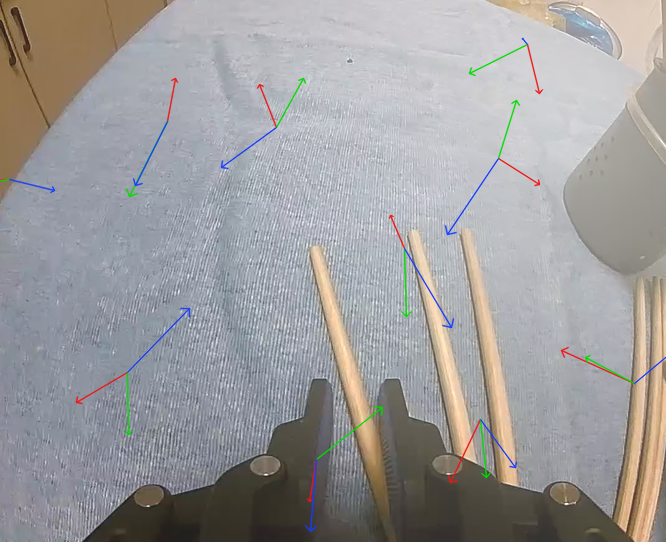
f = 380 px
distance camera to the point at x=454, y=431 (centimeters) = 12.1
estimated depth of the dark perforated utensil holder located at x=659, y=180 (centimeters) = 12.2
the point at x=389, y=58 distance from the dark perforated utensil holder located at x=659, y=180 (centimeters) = 19.5
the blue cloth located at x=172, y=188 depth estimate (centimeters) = 16.6
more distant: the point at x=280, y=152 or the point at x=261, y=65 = point at x=261, y=65
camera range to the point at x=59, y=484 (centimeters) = 9.8
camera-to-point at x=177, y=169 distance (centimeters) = 17.2
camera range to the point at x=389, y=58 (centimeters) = 24.2
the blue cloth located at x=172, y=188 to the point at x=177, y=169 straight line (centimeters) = 1.3
